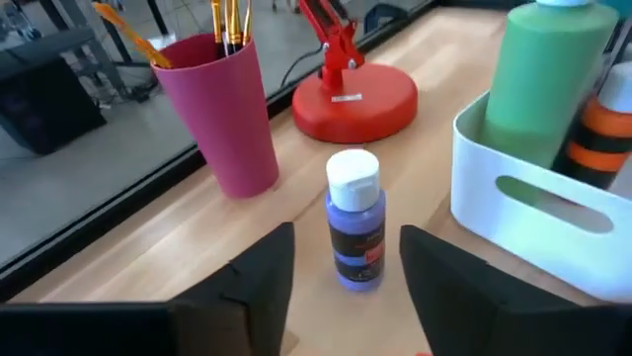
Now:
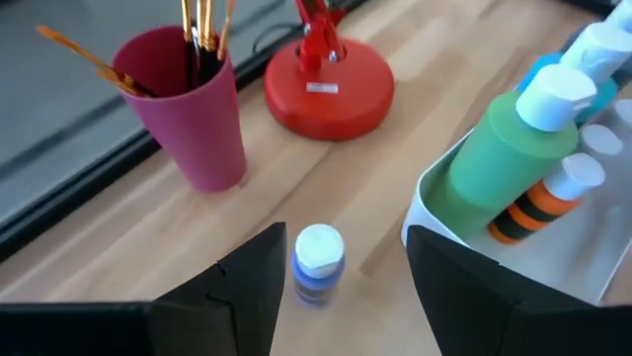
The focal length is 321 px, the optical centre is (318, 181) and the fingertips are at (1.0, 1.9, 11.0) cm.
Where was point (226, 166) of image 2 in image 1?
[258, 169]
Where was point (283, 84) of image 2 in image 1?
[310, 100]
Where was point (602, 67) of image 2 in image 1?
out of view
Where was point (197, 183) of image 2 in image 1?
[230, 185]
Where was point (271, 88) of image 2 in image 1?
[298, 106]
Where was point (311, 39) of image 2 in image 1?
[329, 53]
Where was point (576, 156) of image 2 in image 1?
[626, 63]
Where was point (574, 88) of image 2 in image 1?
out of view
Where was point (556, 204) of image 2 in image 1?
[625, 121]
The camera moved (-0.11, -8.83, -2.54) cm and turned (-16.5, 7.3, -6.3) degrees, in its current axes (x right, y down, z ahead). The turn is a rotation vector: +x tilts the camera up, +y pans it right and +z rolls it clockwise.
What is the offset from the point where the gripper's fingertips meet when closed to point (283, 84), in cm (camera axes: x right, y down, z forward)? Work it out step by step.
Match in image 1: (310, 100)
Lens distortion: small
Corrected for the turn = (310, 100) rotated by (16.5, -7.3, 6.3) degrees = (281, -14)
Parallax in y = -14 − 84 = -98 px
Pixels from centre = -14 − 181 = -195 px
Depth = (focal length × move down − pixels from centre × move ahead) / parallax = (321 × (-8.83) − (-195) × (-2.54)) / (-98) = (-2834.43 − 495.3) / (-98) = -3329.73 / (-98) = 34.0 cm
Right of the camera = (x − centre x) × depth / focal length = (283 − 318) × 34.0 / 321 = -3.7 cm
Down from the camera = (y − centre y) × depth / focal length = (84 − 181) × 34.0 / 321 = -10.3 cm
From the fingertips = (right, down, depth) − fingertips = (-3.7, -10.3, 34.0) − (1.0, 1.9, 11.0) = (-4.7, -12.2, 23.0) cm
Is that point where the fingertips would close? no
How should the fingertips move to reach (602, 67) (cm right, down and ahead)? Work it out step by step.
Match in image 1: out of view, so can't triangulate
Depth ≈ 17.9 cm
Right of the camera ≈ 16.1 cm
Down from the camera ≈ -6.4 cm
From the fingertips = (right, down, depth) − fingertips = (16.1, -6.4, 17.9) − (1.0, 1.9, 11.0) = (15.1, -8.3, 6.9) cm
Is that point where the fingertips would close? no
